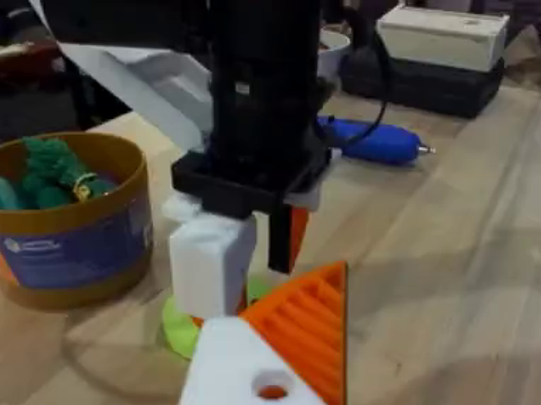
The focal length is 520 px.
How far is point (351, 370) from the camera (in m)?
0.375
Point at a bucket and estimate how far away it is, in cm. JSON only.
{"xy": [55, 220], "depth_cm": 35.7}
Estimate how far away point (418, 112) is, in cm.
80.4
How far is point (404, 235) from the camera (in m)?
0.519
